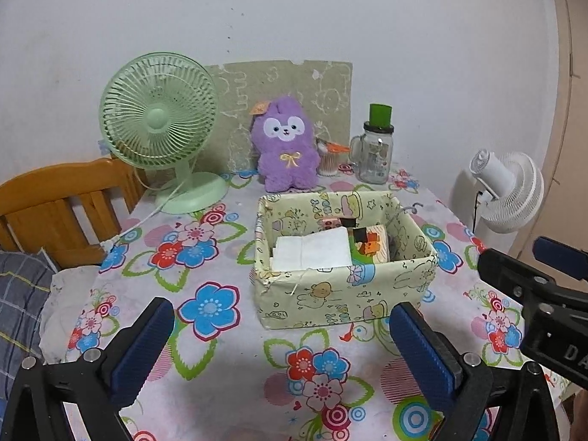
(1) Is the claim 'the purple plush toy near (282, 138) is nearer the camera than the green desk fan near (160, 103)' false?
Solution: yes
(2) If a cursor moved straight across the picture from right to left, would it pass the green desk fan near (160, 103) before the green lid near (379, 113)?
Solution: no
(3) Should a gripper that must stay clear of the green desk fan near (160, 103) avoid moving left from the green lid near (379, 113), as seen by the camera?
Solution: yes
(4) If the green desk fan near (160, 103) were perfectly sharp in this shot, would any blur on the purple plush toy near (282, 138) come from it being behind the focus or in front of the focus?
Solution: behind the focus
